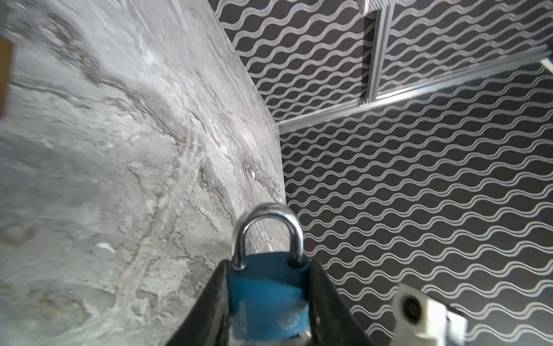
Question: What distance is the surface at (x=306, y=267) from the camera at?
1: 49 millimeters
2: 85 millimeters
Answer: 2: 85 millimeters

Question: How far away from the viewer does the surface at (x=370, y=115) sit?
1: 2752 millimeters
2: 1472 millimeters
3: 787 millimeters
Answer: 3: 787 millimeters

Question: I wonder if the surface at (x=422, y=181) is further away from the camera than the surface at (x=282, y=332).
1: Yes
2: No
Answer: 1: Yes

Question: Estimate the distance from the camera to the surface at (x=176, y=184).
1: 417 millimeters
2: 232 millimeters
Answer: 2: 232 millimeters

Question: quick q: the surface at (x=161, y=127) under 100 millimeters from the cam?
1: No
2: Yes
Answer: 1: No

